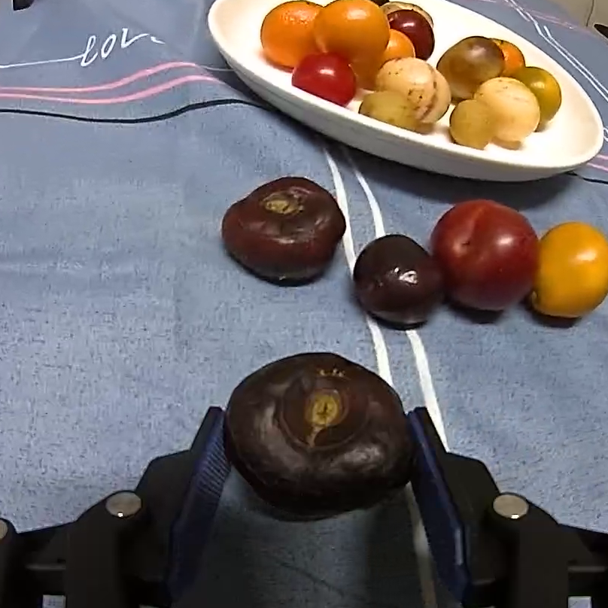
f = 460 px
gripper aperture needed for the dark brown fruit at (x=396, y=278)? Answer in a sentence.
The width across the dark brown fruit at (x=396, y=278) works out to 3.1 centimetres.
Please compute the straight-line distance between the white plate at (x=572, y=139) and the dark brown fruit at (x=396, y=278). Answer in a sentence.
The actual distance between the white plate at (x=572, y=139) and the dark brown fruit at (x=396, y=278) is close to 18.7 centimetres.
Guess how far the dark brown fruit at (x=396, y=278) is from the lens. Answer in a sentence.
Looking through the camera, the dark brown fruit at (x=396, y=278) is about 14.7 centimetres away.
